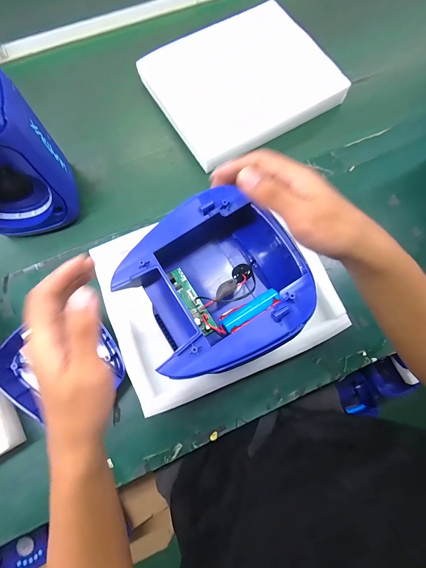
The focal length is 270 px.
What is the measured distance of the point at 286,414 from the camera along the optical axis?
1.635ft

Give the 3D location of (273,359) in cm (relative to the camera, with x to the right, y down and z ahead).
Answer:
(10.2, 12.8, 46.0)

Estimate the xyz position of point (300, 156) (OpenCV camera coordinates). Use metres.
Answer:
(0.222, -0.326, 0.693)

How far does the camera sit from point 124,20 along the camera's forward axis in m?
0.70

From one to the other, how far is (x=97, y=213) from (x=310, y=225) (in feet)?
1.51

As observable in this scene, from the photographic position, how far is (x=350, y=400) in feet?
3.18

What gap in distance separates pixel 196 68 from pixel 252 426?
0.76 metres

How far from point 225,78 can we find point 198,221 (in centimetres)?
51.5

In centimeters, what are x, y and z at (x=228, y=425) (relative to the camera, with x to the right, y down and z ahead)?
(2.5, 22.9, 44.2)

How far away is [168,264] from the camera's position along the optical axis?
315 millimetres

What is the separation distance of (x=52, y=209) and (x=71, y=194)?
0.05 meters

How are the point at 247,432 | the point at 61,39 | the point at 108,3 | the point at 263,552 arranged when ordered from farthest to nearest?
the point at 108,3, the point at 61,39, the point at 247,432, the point at 263,552

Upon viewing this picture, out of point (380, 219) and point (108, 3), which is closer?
point (380, 219)

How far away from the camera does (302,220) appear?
236mm

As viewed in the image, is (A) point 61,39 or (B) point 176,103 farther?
(A) point 61,39

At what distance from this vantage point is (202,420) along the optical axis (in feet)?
1.45

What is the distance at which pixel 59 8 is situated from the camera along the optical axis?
0.76 meters

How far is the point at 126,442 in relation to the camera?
432 millimetres

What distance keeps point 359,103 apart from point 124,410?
2.627ft

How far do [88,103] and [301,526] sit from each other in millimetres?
795

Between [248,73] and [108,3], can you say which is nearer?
[248,73]

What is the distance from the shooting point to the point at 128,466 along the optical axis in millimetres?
421

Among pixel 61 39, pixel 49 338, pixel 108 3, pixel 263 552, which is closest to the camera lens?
pixel 49 338
